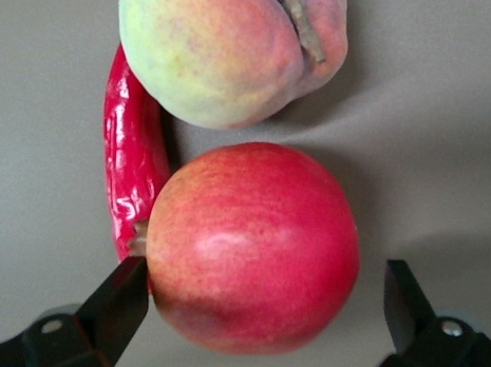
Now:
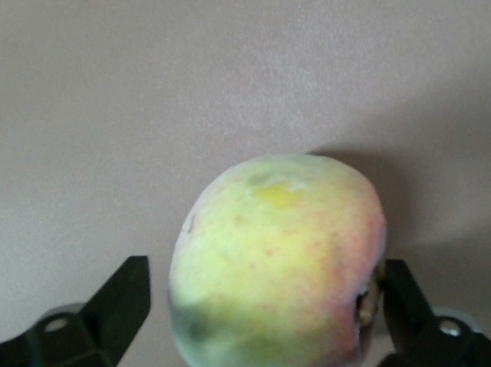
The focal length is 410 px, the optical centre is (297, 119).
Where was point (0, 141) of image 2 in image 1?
out of view
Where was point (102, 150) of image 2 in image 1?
[95, 14]
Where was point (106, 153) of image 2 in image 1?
[98, 17]
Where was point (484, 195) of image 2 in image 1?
[449, 89]
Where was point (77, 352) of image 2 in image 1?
on the gripper
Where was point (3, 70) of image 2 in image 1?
out of view
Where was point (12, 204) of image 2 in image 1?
out of view
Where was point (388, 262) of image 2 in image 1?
on the gripper
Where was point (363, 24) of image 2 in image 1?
out of view
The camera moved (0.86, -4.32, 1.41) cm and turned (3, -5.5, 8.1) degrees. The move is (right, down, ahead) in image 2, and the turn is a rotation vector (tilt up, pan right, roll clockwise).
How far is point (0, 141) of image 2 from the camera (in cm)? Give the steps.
Same point in image 1: out of view, so can't triangulate
Depth ≈ 21.5 cm
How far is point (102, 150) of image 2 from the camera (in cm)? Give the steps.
Same point in image 1: (95, 14)
Lens distortion: small
Corrected for the turn = (95, 14) rotated by (-3, 5.5, -8.1) degrees = (133, 66)
Disparity in y = 66 - 150 = -84 px
Pixels from centre = 66 - 119 = -53 px
Depth = (focal length × move down - pixels from centre × move ahead) / disparity = (410 × (-4.32) - (-53) × 1.41) / (-84) = (-1771.2 - (-74.73)) / (-84) = -1696.47 / (-84) = 20.2 cm
